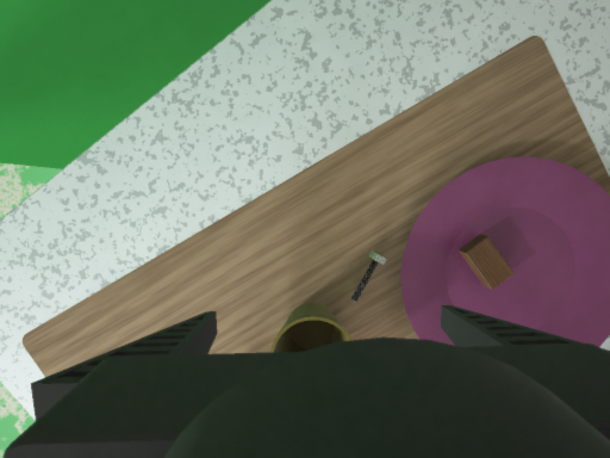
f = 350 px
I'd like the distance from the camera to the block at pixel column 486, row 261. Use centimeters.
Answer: 36.4 cm
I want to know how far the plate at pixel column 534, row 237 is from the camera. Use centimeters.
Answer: 38.0 cm
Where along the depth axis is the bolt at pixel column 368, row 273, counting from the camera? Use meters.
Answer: 0.375 m
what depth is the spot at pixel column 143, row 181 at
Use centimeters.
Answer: 37.7 cm
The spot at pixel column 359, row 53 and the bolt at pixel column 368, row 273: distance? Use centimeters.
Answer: 23.1 cm
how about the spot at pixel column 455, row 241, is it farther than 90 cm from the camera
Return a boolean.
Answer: false
